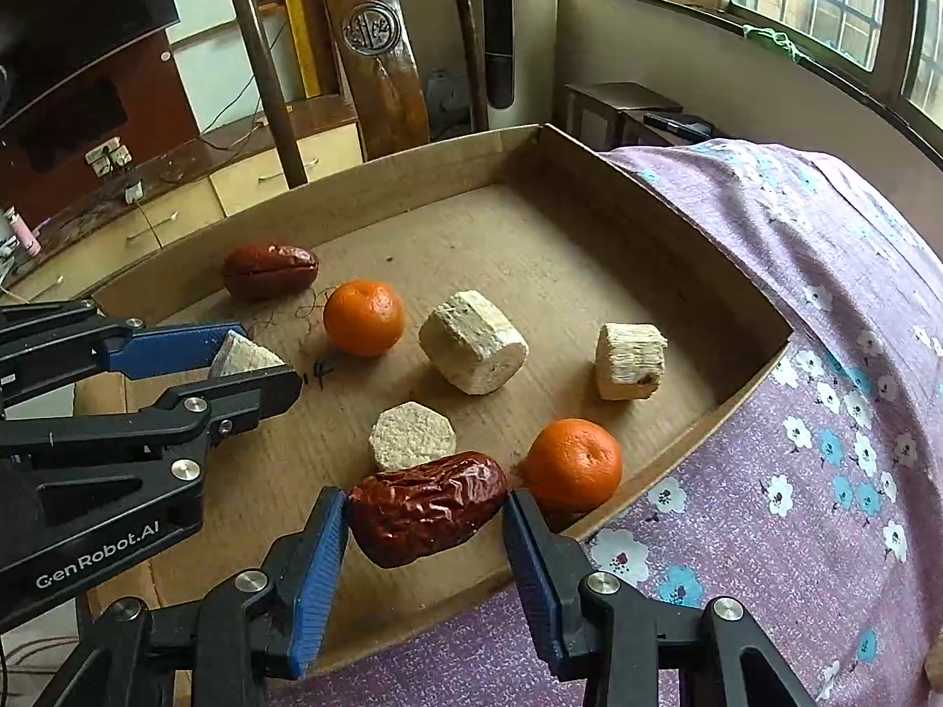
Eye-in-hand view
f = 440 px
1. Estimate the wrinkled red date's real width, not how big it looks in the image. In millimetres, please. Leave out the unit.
23
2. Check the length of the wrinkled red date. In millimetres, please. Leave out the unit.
43
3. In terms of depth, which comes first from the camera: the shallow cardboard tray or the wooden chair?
shallow cardboard tray
